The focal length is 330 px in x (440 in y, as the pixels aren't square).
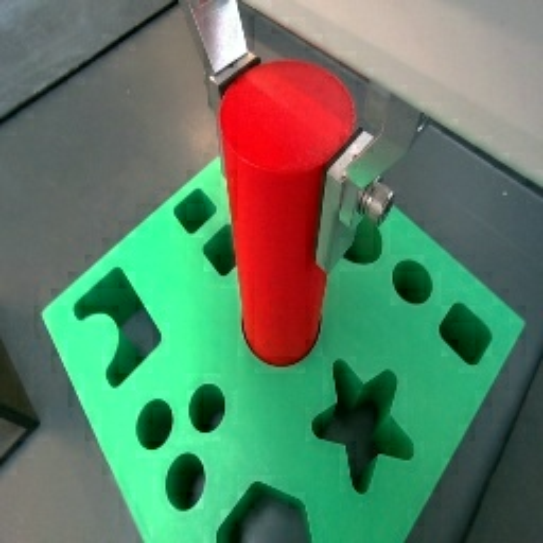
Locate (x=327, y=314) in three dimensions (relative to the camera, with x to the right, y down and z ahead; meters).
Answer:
(0.041, 0.022, 0.220)

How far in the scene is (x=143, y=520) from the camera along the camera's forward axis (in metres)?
0.175

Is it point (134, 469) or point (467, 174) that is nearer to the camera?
point (134, 469)

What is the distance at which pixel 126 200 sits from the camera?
331 millimetres

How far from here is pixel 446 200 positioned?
0.315 m

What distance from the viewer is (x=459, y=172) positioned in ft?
1.077

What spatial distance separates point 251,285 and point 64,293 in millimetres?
157

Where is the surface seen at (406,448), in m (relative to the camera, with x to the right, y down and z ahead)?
(0.082, 0.078, 0.192)

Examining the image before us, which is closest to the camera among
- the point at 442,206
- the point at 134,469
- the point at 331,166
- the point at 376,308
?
the point at 331,166

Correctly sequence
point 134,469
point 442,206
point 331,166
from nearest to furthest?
point 331,166
point 134,469
point 442,206

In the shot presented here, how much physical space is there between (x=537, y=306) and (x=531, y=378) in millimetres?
51

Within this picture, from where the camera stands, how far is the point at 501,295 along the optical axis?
0.896ft

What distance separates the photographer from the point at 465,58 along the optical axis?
6.6 cm

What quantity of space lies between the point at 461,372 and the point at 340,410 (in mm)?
80

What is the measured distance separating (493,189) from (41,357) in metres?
0.422

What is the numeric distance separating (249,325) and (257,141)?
91mm

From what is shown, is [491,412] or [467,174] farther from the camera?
[467,174]

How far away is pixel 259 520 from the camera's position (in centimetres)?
20.8

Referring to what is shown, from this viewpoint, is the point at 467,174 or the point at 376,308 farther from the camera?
the point at 467,174

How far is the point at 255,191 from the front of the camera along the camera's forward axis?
0.390ft

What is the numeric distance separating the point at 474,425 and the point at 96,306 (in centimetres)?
28.2

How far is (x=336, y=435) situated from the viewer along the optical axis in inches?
9.07

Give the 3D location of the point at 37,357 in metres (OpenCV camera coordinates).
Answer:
(-0.186, 0.053, 0.267)
